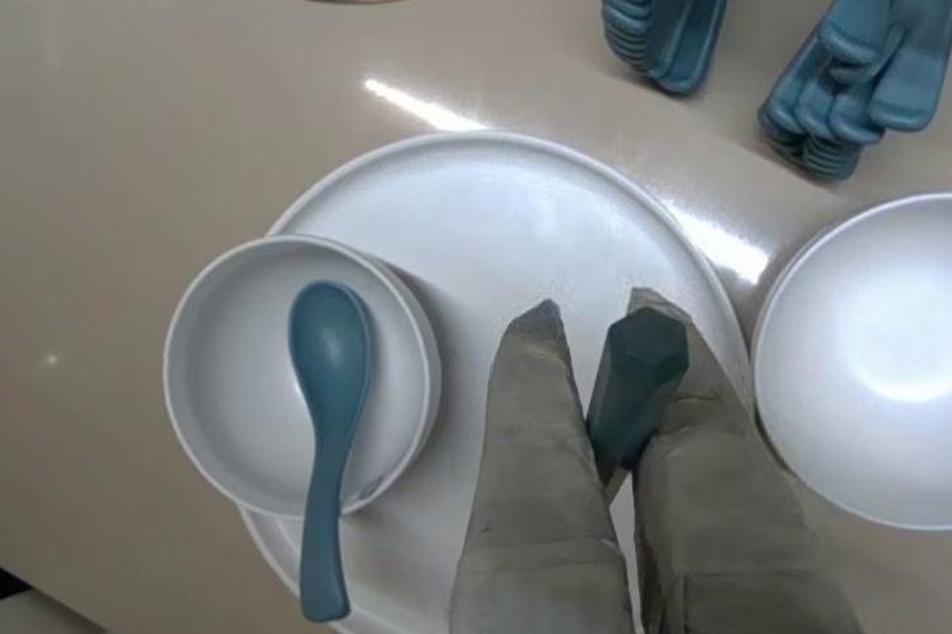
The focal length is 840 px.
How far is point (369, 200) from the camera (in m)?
0.38
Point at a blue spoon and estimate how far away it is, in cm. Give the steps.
Pixel: (329, 420)
Endpoints: (331, 282), (331, 621)
Apparent span = 621 - 282 = 339 px
Physical span: about 14.1 cm
Distance from the camera = focal length * physical span / apparent span = 840 * 14.1 / 339 = 34.9 cm
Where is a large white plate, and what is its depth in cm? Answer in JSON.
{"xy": [507, 214], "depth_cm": 37.2}
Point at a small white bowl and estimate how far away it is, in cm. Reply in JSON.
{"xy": [248, 381], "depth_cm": 38.1}
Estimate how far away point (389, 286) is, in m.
0.33
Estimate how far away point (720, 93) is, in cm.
35.4
